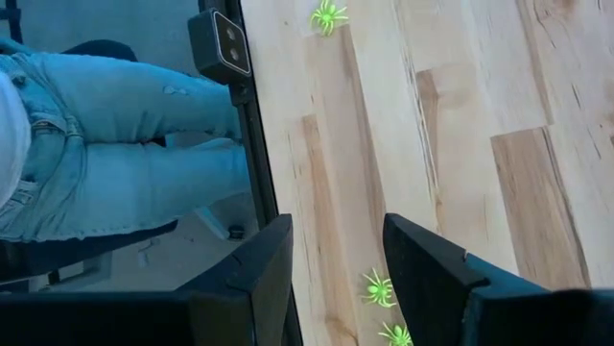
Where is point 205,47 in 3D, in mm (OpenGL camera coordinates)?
(-83, 97, -242)

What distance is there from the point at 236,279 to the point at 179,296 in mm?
28

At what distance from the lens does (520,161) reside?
234mm

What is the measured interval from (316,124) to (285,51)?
0.241 feet

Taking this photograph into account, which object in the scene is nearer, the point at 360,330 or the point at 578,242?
the point at 578,242

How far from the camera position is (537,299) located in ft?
0.14

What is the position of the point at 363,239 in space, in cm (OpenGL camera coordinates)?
(4.3, -5.7, -26.5)

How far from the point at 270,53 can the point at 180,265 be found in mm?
1156

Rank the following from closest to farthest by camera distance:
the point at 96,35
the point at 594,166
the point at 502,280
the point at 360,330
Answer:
1. the point at 502,280
2. the point at 594,166
3. the point at 360,330
4. the point at 96,35

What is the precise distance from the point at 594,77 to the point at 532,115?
0.151ft

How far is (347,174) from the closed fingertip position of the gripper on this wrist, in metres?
0.16

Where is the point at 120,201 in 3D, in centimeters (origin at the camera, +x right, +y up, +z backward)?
(-35.0, -5.2, -56.3)

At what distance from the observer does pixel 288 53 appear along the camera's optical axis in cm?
28.2

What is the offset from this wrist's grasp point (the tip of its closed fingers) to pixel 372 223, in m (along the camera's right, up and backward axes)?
(0.040, -0.024, -0.154)

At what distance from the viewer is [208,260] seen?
1194mm

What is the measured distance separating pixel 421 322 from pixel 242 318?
0.05 m

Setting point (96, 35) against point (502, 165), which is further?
point (96, 35)

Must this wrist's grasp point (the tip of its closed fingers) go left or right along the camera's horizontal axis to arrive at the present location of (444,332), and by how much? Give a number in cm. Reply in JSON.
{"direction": "right", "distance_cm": 1.8}

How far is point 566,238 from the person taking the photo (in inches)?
8.92

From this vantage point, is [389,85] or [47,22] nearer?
[389,85]

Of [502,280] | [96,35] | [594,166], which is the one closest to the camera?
[502,280]

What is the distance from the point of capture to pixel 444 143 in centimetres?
24.8

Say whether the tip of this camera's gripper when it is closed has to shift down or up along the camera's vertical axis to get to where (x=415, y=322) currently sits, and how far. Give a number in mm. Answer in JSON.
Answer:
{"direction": "down", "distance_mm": 21}

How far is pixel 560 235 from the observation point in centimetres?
22.8

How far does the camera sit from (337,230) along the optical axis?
0.27 m

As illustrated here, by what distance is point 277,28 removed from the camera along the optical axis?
0.28m

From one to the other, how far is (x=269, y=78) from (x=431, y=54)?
141mm
